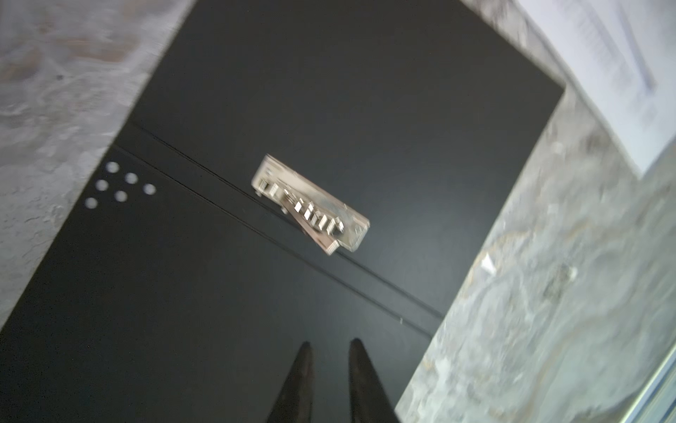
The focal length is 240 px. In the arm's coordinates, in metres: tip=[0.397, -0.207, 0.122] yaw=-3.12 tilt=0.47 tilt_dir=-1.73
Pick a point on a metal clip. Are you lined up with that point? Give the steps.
Metal clip: at (334, 225)
Going straight down, the gripper lands at: (316, 280)
Gap right in the image ≈ 0.015 m
Gap up in the image ≈ 0.044 m
Image right, in the arm's axes = (cos(yaw), sin(yaw)) = (cos(-3.12), sin(-3.12)) = (-1.000, -0.022)
Image up, in the arm's axes = (-sin(yaw), cos(yaw)) = (0.022, -1.000)
Move = gap right · image right + gap up · image up = 0.015 · (-1.000, -0.022) + 0.044 · (0.022, -1.000) = (-0.014, -0.044) m
Target = tip + move = (0.397, -0.207) + (-0.014, -0.044) = (0.383, -0.251) m
Length of the move = √((-0.014)² + (-0.044)²) = 0.046 m
Lined up (within 0.02 m)? 0.046 ≥ 0.02, so no
